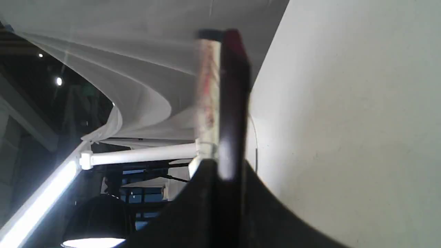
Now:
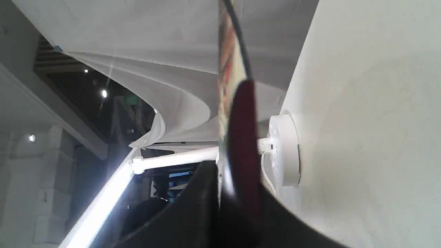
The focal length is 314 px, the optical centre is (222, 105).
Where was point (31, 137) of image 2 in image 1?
out of view
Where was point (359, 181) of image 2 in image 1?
[316, 190]
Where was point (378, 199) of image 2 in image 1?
[333, 209]
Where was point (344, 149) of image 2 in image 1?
[303, 156]
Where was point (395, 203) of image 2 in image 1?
[350, 215]
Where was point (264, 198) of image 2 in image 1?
on the gripper
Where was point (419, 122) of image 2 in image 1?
[381, 134]
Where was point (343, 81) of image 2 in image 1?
[307, 87]
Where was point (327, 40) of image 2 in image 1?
[294, 45]
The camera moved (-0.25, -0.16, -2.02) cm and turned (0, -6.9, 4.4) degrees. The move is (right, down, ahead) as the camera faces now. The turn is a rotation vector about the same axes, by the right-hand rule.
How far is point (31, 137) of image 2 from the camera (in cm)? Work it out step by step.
In image 1: out of view, so can't triangulate
Depth by eye ≈ 484.8 cm
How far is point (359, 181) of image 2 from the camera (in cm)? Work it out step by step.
In image 1: (316, 190)
Lens distortion: small
Corrected for the turn = (316, 190) rotated by (0, 6.9, -4.4) degrees = (366, 185)
Shift in x = 366 - 359 = 7 px, too small to triangulate
Depth by eye ≈ 32.7 cm
